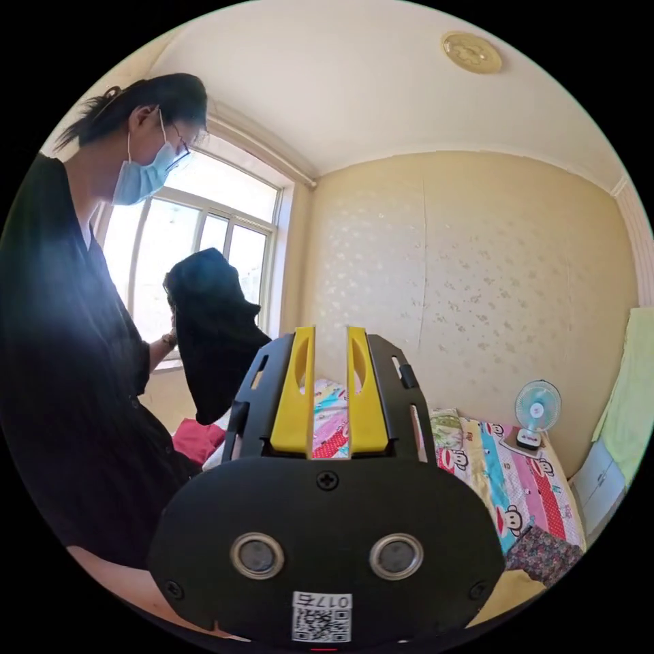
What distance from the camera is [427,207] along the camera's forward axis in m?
1.488

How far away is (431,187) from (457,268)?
908mm

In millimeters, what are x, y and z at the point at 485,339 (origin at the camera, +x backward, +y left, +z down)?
(-1312, -1403, 58)

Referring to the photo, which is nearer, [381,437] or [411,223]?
[381,437]

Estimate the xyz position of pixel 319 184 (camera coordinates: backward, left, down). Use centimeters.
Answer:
(-220.1, 5.7, -207.3)

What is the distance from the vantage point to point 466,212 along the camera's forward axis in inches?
50.35

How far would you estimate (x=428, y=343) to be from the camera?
1604 mm

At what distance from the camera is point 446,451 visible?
3.257 feet

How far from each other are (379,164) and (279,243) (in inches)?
62.55

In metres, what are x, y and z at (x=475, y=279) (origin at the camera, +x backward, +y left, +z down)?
(-1.328, -1.334, -0.467)

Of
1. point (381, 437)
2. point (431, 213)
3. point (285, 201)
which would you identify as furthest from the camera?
point (285, 201)

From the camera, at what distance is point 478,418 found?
1.310 metres

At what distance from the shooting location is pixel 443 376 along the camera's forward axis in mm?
1526

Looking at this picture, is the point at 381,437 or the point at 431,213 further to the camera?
the point at 431,213

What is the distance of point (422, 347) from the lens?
5.370 feet

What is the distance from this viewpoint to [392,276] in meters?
1.767

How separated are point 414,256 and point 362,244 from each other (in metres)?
0.587

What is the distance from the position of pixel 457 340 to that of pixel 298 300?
1.838m

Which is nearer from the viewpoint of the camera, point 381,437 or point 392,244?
point 381,437

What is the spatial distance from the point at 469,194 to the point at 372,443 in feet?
7.456

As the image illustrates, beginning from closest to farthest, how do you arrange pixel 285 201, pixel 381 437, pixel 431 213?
pixel 381 437 < pixel 431 213 < pixel 285 201

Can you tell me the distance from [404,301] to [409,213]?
3.008ft

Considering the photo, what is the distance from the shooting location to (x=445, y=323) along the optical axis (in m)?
1.513
